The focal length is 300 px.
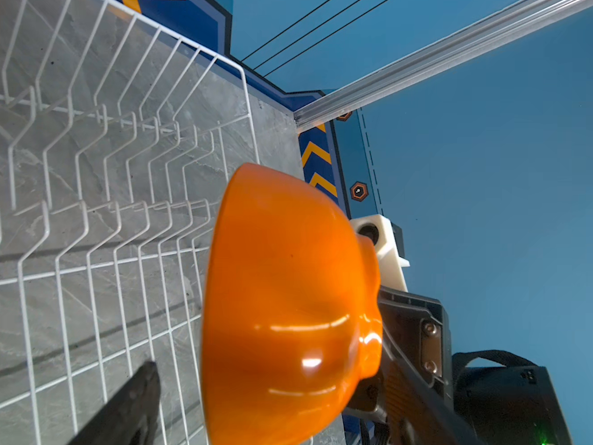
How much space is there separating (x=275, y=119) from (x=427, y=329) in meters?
0.562

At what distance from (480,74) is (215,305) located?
0.717m

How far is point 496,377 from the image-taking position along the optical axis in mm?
234

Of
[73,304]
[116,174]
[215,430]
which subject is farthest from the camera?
[116,174]

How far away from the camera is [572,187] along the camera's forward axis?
1.791ft

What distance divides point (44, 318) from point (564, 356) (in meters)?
0.745

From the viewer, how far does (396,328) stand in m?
0.195

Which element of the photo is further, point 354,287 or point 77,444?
point 354,287

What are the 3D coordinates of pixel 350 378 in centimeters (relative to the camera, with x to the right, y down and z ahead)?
(1.8, 5.0, 10.7)

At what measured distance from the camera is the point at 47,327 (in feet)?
0.839

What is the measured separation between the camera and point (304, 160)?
2.679 ft

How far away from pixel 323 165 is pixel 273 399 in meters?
0.723

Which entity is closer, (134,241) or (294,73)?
(134,241)

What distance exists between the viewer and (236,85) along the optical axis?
585 mm

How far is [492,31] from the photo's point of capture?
57.9cm

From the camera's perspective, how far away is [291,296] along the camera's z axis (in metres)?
0.099

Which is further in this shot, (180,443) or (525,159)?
(525,159)

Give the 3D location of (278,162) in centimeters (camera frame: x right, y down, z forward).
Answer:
(-4.3, -12.3, 64.4)

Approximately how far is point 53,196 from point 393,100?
672 millimetres

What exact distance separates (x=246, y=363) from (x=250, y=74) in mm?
617

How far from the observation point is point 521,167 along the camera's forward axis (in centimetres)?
58.1

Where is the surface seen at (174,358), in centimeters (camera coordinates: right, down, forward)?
(-14.6, 15.0, 35.4)

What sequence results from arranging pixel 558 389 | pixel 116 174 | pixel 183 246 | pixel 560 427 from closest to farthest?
pixel 560 427 < pixel 116 174 < pixel 183 246 < pixel 558 389
